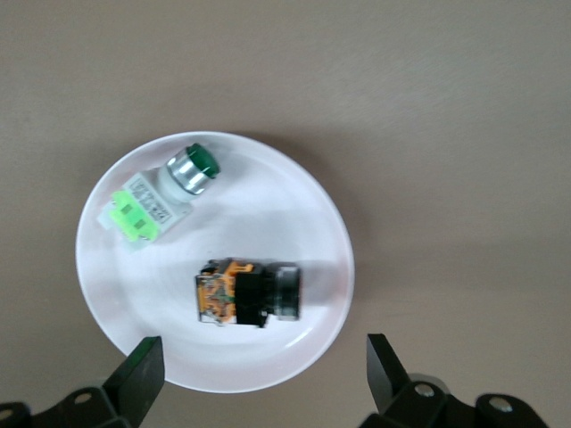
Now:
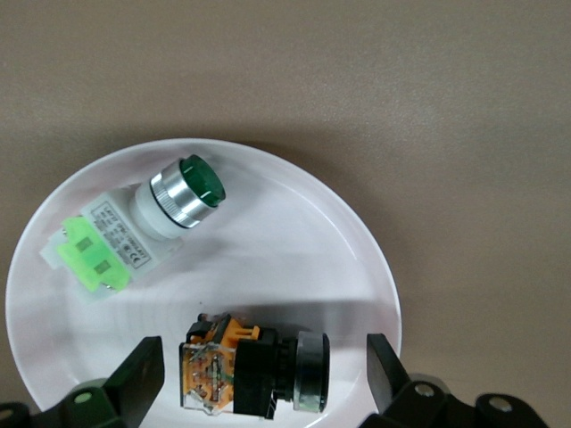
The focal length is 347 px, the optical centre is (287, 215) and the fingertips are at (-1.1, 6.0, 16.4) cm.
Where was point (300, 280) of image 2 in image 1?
[280, 231]
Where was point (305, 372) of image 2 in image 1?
[284, 292]
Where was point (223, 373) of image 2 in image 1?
[227, 295]
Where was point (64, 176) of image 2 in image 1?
[109, 165]
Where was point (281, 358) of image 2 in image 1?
[267, 283]
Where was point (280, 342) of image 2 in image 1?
[266, 273]
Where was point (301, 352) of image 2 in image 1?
[281, 280]
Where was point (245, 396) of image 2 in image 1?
[244, 311]
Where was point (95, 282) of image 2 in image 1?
[135, 235]
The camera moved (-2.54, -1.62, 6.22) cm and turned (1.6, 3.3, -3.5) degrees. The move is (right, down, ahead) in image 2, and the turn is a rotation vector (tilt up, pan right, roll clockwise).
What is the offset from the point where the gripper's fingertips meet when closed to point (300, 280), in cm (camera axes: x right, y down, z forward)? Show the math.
In image 1: (280, 231)
Lens distortion: small
With the camera's turn undone = (280, 231) rotated by (-1.6, -3.3, 3.5) degrees = (259, 240)
Parallax in x = 259 - 300 = -41 px
Pixels from centre = 259 - 287 = -28 px
Depth = (focal length * move right - pixels from centre * move ahead) / parallax = (347 * (-2.54) - (-28) * 6.22) / (-41) = (-881.38 - (-174.16)) / (-41) = -707.22 / (-41) = 17.2 cm
Right of the camera = (x - centre x) * depth / focal length = (300 - 287) * 17.2 / 347 = 0.6 cm
Down from the camera = (y - centre y) * depth / focal length = (280 - 215) * 17.2 / 347 = 3.2 cm
Offset = (right, down, depth) - fingertips = (0.6, 3.2, 17.2) - (-1.1, 6.0, 16.4) = (1.7, -2.8, 0.8) cm
Would closing now pinch that exact spot? no
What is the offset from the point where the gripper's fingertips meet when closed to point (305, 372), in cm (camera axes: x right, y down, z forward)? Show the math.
In image 1: (284, 292)
Lens distortion: small
With the camera's turn undone = (284, 292) rotated by (-1.6, -3.3, 3.5) degrees = (259, 301)
Parallax in y = 301 - 372 = -71 px
Pixels from centre = 301 - 215 = 86 px
Depth = (focal length * move down - pixels from centre * move ahead) / parallax = (347 * (-1.62) - 86 * 6.22) / (-71) = (-562.14 - 534.92) / (-71) = -1097.06 / (-71) = 15.5 cm
Right of the camera = (x - centre x) * depth / focal length = (305 - 287) * 15.5 / 347 = 0.8 cm
Down from the camera = (y - centre y) * depth / focal length = (372 - 215) * 15.5 / 347 = 7.0 cm
Offset = (right, down, depth) - fingertips = (0.8, 7.0, 15.5) - (-1.1, 6.0, 16.4) = (1.9, 1.0, -0.9) cm
Would closing now pinch that exact spot? maybe
